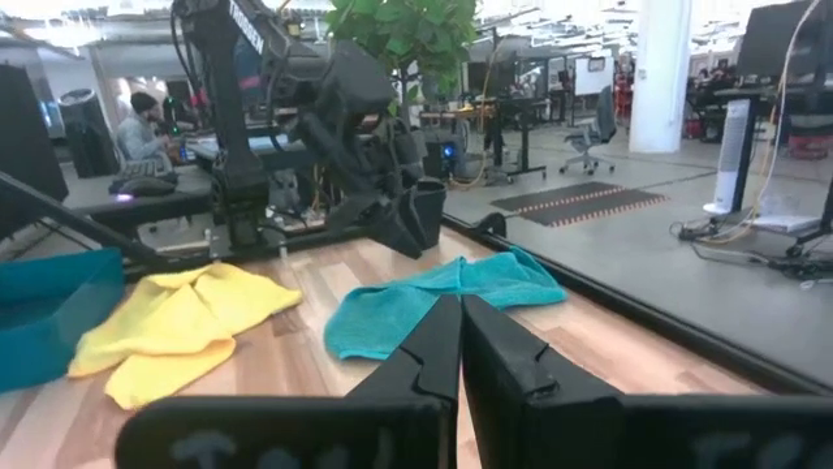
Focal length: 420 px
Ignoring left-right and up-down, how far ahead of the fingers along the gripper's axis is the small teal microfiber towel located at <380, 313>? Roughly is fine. Roughly 32 cm.
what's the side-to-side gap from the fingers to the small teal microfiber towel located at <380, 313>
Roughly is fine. 5 cm left, roughly.
